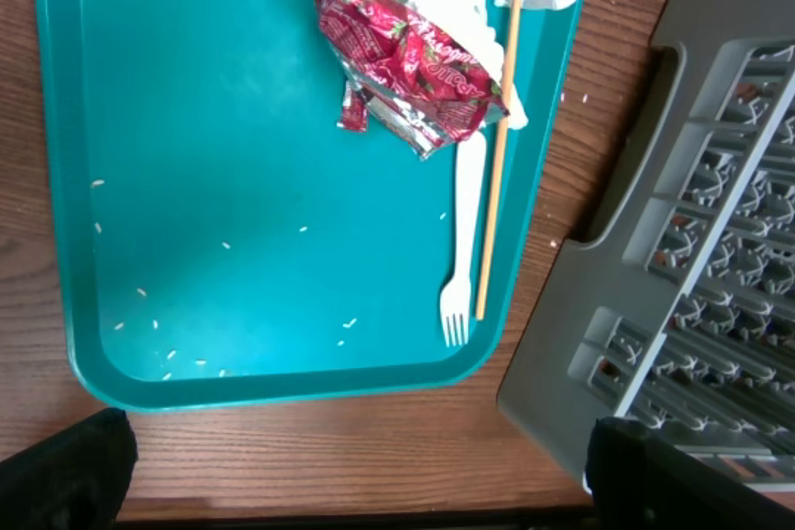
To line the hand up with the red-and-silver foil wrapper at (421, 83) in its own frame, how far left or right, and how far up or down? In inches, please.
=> right: 1.2, then up: 1.9
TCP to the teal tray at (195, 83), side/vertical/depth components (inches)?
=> left: 3.6, then up: 1.9, then forward: 8.1
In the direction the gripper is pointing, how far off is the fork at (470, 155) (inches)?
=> 10.0
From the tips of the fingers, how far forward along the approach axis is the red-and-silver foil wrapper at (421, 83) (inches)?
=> 7.8
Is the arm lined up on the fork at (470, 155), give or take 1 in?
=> no
